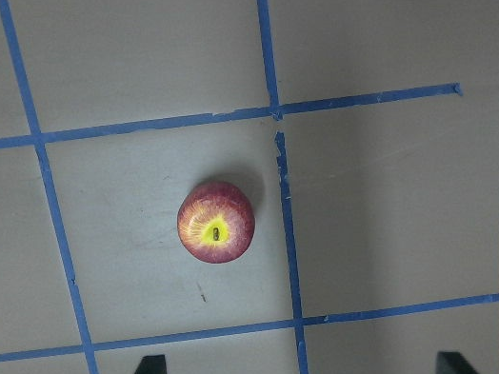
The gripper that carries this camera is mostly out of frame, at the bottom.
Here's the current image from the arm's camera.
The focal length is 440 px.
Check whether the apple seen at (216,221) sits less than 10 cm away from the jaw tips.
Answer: nope
